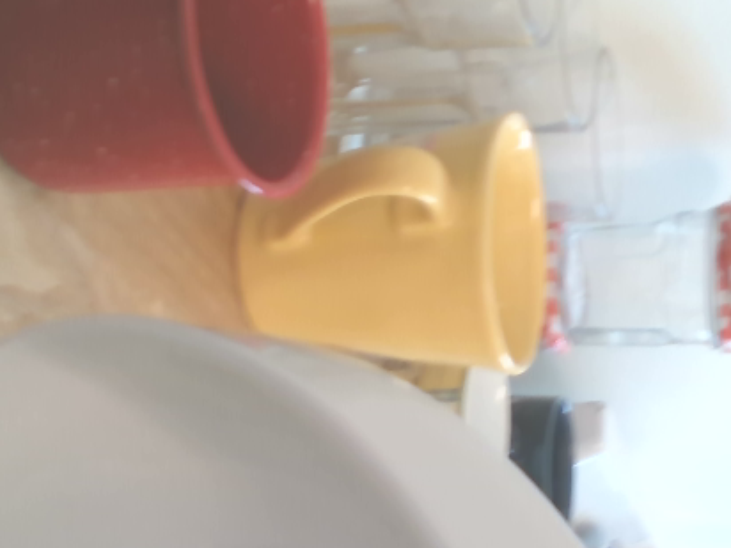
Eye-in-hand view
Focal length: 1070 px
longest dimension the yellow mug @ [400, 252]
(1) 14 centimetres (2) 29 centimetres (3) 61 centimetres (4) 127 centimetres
1
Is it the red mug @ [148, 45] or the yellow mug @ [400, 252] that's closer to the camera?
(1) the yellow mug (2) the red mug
2
